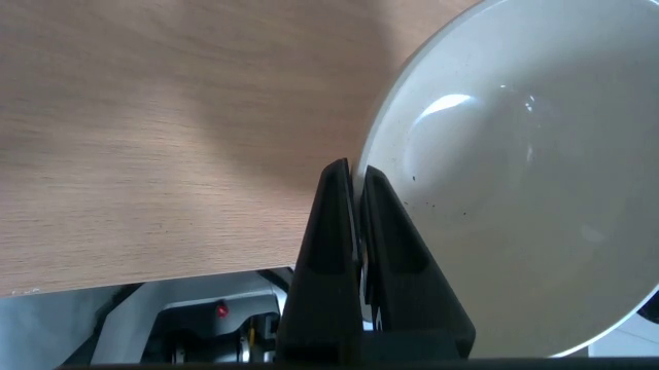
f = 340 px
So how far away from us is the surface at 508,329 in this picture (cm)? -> around 14.9 centimetres
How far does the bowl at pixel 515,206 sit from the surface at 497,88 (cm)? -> around 6.0 centimetres
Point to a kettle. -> kettle not found
